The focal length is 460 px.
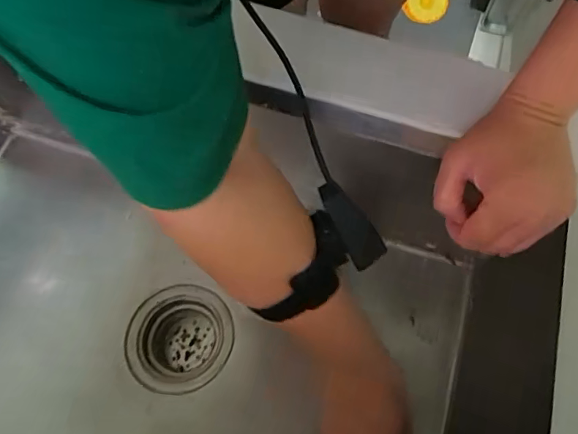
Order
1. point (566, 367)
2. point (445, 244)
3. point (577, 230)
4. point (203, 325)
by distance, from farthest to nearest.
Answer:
1. point (203, 325)
2. point (445, 244)
3. point (577, 230)
4. point (566, 367)

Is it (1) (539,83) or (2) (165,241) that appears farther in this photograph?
(2) (165,241)

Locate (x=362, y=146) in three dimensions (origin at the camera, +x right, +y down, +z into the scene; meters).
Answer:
(0.082, -0.078, 0.506)

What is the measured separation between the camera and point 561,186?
0.312m

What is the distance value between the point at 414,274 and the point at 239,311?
0.201 m

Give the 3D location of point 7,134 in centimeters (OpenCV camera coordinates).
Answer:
(-33.5, -10.0, 59.0)

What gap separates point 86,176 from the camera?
58.2cm

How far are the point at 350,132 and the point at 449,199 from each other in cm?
19.1

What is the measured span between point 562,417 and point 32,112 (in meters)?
0.600

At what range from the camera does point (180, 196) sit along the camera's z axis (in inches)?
10.65

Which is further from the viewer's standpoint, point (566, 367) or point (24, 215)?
point (24, 215)

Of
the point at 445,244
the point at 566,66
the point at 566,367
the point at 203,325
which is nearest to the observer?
the point at 566,66

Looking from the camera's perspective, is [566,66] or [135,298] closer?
[566,66]

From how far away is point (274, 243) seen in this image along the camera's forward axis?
0.316m

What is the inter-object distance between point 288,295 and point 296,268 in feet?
0.070

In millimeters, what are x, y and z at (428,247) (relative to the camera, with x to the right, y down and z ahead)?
(159, 35, 517)

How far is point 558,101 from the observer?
1.006 feet

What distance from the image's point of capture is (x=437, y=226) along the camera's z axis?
0.501 meters

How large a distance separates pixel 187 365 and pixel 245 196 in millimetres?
326

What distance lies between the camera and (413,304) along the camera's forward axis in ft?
1.706

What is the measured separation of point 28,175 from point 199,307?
0.264 m

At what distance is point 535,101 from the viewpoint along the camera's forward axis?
12.00 inches

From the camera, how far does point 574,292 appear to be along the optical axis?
0.341 meters
